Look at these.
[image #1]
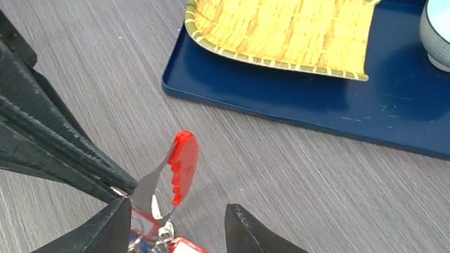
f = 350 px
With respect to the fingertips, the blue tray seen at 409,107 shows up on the right side of the frame.
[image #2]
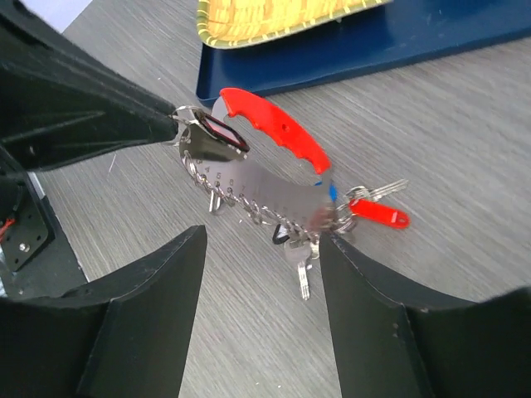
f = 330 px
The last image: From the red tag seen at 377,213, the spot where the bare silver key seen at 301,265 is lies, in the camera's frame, 5.9 cm to the left, 4.5 cm down and 1.7 cm forward.
